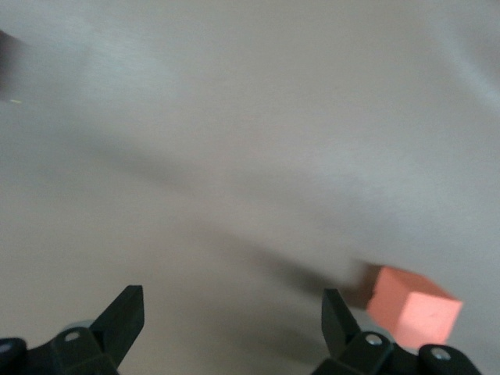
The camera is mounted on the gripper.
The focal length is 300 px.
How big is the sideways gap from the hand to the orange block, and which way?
7.2 inches right

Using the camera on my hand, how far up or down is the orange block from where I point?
3.0 inches down

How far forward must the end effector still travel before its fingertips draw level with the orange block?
~5.6 inches

